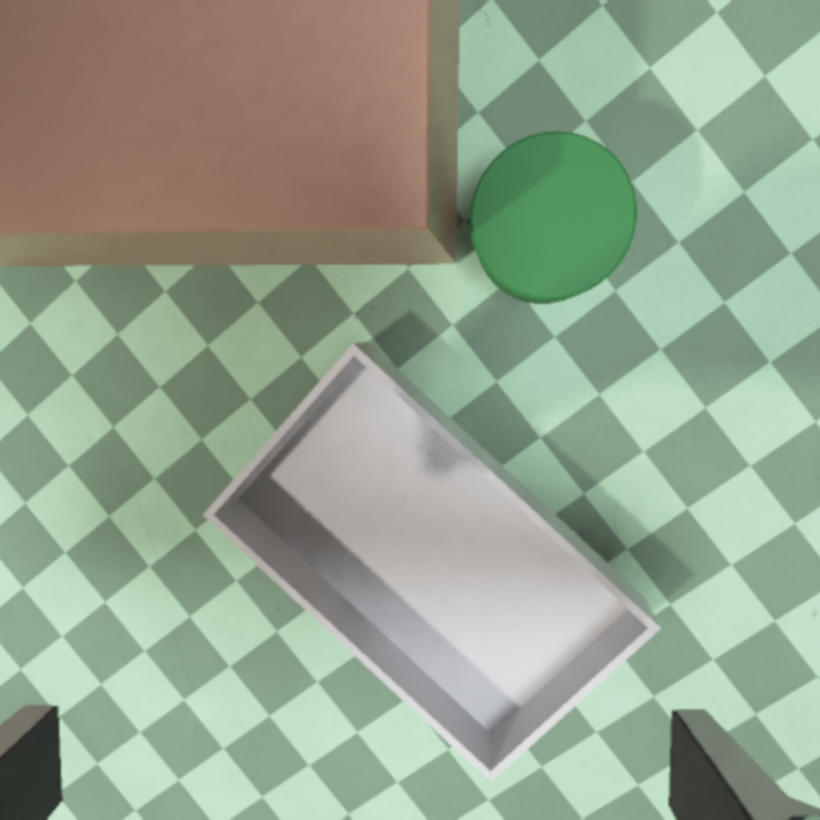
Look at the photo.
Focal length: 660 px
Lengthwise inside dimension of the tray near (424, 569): 10.3 centimeters
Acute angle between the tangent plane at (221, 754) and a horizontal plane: 0 deg
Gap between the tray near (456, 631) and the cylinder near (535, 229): 3.5 centimeters
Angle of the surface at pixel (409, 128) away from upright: 90 deg
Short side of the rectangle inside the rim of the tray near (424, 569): 5.9 centimeters
